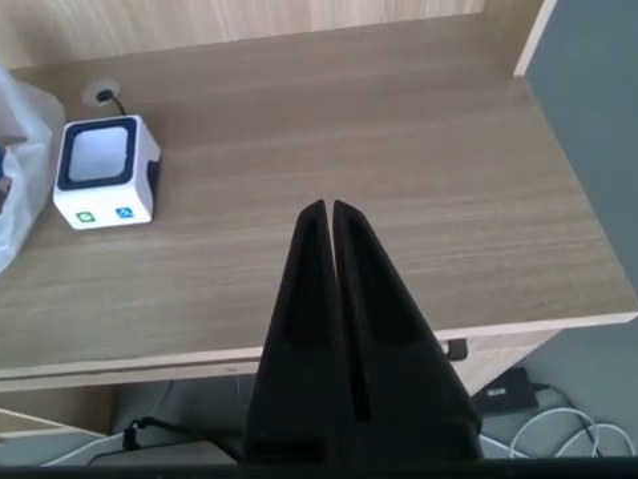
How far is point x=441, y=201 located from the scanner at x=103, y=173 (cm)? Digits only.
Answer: 37.4
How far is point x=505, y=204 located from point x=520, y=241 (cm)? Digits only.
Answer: 4.7
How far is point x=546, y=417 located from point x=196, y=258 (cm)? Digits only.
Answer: 100.6
